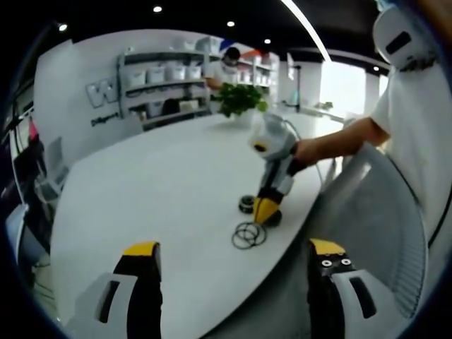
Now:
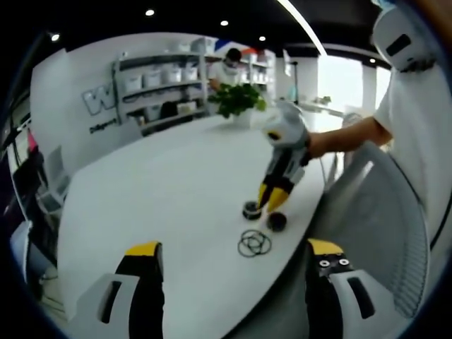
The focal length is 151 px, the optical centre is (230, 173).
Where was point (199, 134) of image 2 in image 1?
[200, 131]
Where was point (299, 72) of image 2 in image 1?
[302, 76]
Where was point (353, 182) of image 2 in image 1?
[350, 184]
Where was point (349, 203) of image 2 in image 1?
[344, 200]
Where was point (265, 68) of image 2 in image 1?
[268, 71]
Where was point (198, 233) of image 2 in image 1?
[194, 223]
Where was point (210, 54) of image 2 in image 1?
[214, 53]
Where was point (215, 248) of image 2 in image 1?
[210, 239]
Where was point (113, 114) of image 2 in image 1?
[115, 107]
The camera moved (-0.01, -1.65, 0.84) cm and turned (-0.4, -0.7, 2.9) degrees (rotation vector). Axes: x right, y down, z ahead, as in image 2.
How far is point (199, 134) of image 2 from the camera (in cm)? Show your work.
In image 1: (200, 131)
Lens distortion: small
Without the rotation = (200, 131) rotated by (0.4, 0.7, -2.9) degrees = (200, 131)
Parallax in y = 131 - 134 = -3 px, too small to triangulate
Estimated depth ≈ 88.3 cm
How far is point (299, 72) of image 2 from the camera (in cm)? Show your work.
In image 1: (302, 76)
Lens distortion: too large to triangulate
Estimated depth ≈ 396.5 cm
